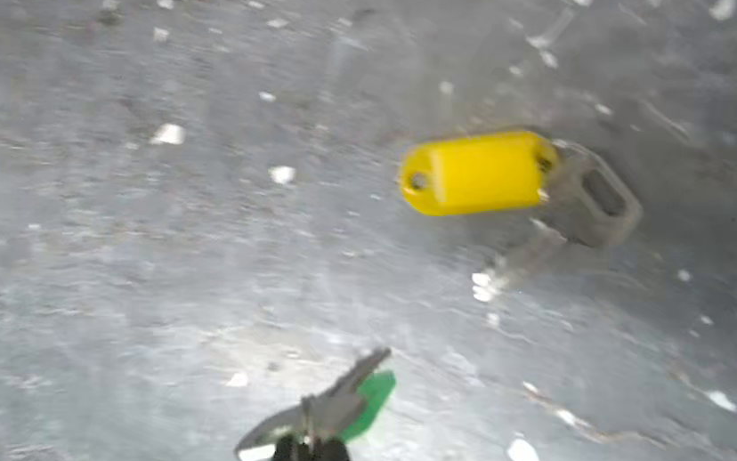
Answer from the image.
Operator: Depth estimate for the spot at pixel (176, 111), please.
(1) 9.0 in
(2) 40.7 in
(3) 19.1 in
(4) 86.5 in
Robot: 1
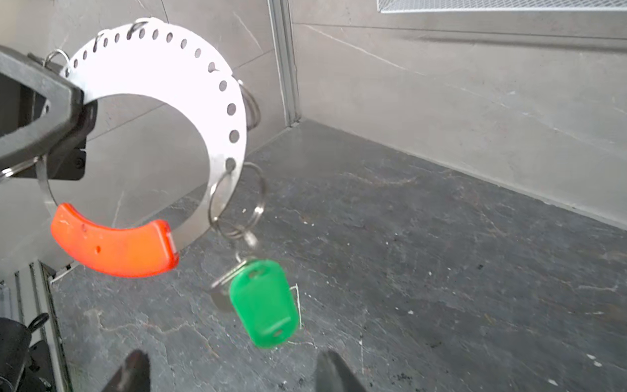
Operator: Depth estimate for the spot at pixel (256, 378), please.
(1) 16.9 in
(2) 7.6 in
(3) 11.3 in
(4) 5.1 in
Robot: 1
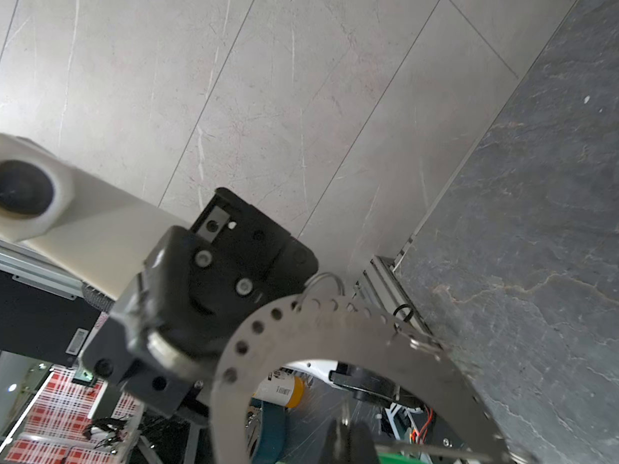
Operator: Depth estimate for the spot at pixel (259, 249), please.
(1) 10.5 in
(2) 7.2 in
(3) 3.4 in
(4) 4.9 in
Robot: 2
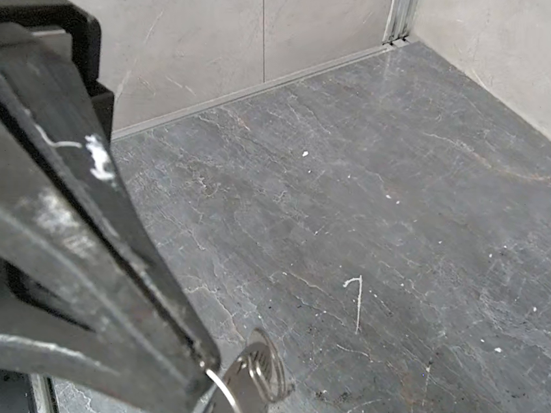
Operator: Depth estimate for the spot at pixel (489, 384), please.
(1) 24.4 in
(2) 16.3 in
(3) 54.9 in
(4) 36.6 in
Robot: 2
